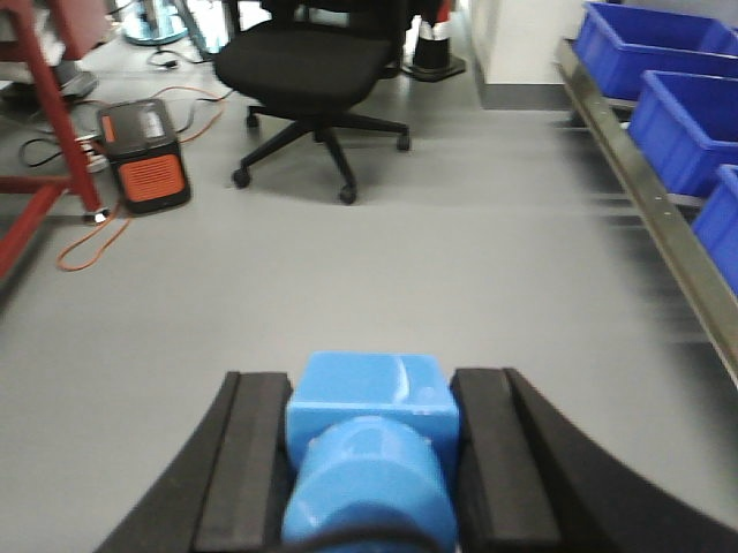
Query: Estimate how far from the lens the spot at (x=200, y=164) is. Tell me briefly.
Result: The camera sees the spot at (x=200, y=164) at a depth of 2.046 meters.
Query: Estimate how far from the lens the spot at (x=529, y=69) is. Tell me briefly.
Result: The camera sees the spot at (x=529, y=69) at a depth of 2.211 meters.
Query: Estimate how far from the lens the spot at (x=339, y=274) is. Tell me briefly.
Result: The camera sees the spot at (x=339, y=274) at a depth of 1.656 meters.
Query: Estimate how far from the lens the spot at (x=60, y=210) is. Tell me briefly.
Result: The camera sees the spot at (x=60, y=210) at a depth of 1.853 meters.
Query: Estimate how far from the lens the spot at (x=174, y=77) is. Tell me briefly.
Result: The camera sees the spot at (x=174, y=77) at a depth of 2.525 meters.
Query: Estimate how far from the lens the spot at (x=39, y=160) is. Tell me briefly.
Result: The camera sees the spot at (x=39, y=160) at a depth of 2.046 meters.
